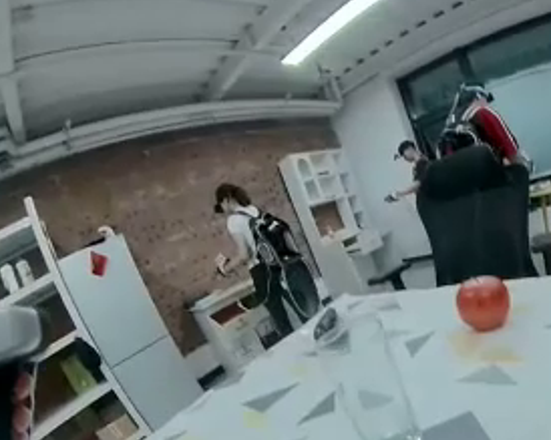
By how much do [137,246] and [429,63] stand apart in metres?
4.003

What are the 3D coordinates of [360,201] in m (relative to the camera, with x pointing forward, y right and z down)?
(4.422, 1.202, -0.295)

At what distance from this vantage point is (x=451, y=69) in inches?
137.82

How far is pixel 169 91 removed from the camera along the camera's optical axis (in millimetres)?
3474

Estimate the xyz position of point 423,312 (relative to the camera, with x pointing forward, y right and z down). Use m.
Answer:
(0.494, 0.265, 0.162)

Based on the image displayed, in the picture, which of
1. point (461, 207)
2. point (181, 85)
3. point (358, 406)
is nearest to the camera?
point (358, 406)

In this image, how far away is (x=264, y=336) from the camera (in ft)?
10.650

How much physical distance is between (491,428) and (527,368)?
9.7 centimetres

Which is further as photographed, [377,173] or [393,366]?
[377,173]

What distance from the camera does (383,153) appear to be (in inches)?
165.89

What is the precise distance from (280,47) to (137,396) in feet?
11.151

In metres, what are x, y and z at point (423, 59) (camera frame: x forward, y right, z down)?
(3.640, 1.687, -2.183)

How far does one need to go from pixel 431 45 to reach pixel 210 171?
9.606ft

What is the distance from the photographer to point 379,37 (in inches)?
137.81

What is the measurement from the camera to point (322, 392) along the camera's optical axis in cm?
38.4

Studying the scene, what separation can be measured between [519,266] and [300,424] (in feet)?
3.575

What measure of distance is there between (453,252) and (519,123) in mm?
2960

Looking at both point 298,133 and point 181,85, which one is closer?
point 181,85

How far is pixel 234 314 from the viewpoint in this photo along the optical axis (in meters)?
2.688

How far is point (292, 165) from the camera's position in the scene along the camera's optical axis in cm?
388.5

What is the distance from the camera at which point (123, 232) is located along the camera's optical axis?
10.047 feet

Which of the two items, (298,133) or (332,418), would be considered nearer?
(332,418)

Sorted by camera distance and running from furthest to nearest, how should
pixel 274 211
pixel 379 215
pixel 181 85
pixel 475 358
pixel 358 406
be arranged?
pixel 379 215
pixel 274 211
pixel 181 85
pixel 475 358
pixel 358 406
